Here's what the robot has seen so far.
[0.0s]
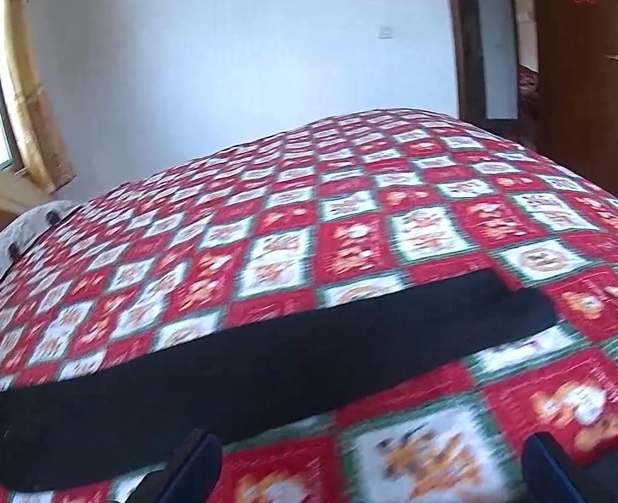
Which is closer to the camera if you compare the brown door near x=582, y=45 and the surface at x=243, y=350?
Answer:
the surface at x=243, y=350
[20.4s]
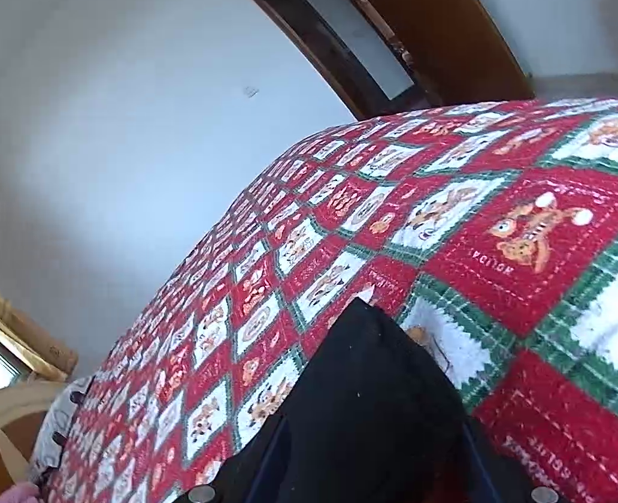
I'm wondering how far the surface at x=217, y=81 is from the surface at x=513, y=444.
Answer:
around 2613 mm
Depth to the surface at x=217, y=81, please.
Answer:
around 2279 mm
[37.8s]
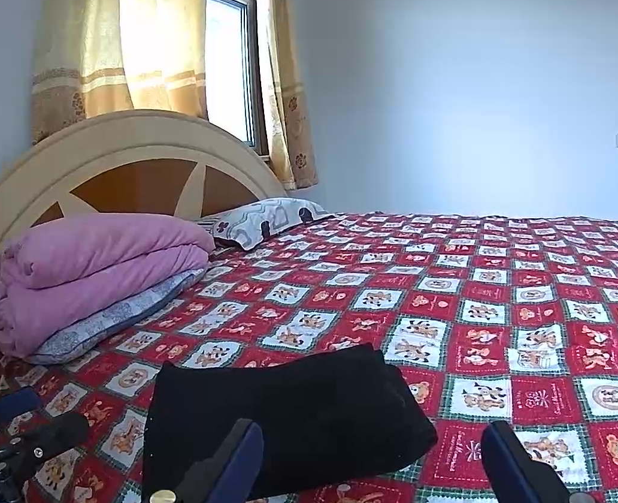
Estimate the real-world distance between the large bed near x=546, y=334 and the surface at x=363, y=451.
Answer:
around 374 mm
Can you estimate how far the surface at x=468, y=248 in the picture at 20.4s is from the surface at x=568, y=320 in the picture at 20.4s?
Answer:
around 81 mm
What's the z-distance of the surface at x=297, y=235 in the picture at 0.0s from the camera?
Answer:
around 518 mm
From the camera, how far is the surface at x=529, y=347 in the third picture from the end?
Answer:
around 222 mm
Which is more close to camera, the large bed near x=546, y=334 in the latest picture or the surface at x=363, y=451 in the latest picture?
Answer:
the surface at x=363, y=451 in the latest picture
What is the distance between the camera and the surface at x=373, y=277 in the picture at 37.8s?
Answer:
around 786 mm
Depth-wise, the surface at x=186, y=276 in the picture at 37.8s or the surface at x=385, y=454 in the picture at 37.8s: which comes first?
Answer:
the surface at x=385, y=454 in the picture at 37.8s
